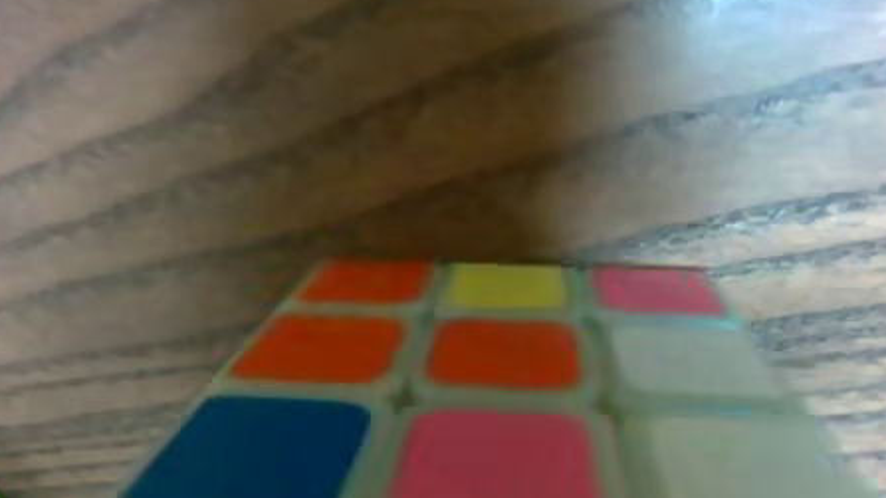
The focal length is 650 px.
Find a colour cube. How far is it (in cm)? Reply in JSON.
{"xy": [500, 483], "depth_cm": 5.1}
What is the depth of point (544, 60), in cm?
8.1
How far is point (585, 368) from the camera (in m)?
0.067
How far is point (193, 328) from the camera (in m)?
0.101
